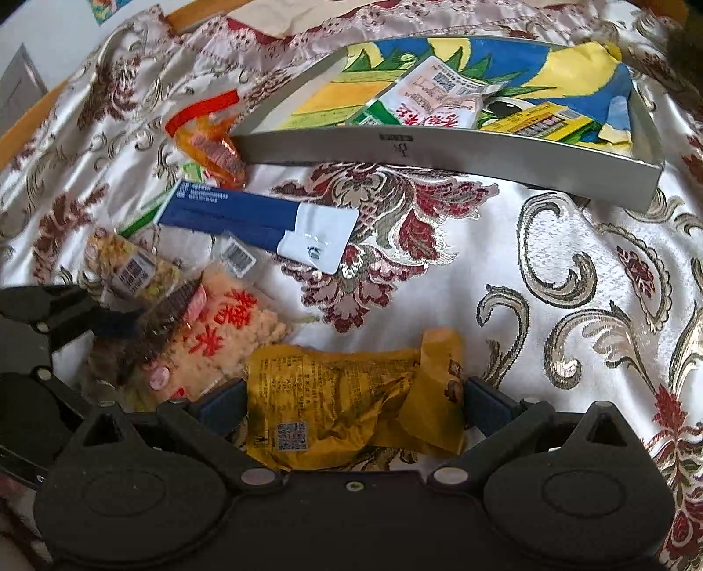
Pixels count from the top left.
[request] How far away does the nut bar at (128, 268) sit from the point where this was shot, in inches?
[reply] ~8.1 inches
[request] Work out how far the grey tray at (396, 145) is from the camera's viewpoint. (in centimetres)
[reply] ~20.3 centimetres
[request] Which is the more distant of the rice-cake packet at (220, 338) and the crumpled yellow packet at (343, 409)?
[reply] the rice-cake packet
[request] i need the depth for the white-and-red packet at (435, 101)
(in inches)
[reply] ~9.8 inches
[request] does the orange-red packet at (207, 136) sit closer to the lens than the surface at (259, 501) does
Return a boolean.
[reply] false
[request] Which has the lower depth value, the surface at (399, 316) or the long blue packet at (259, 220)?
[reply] the surface at (399, 316)
